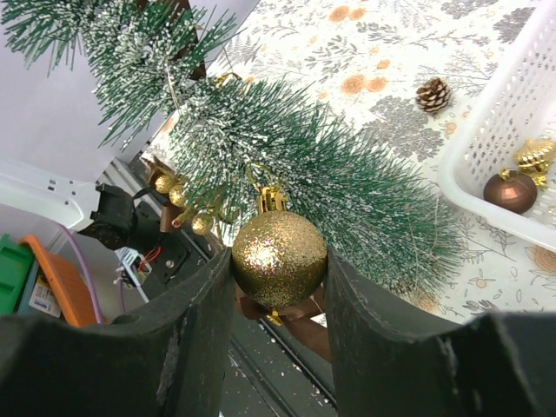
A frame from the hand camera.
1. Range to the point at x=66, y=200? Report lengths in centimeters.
47.1 centimeters.
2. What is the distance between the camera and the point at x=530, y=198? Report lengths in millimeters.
334 millimeters.
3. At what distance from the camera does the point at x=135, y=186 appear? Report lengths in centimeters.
74.8 centimeters.
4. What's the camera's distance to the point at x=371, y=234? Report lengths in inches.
9.2 inches.
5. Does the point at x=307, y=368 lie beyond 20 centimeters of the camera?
Yep.
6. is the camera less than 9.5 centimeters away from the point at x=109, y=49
Nope.
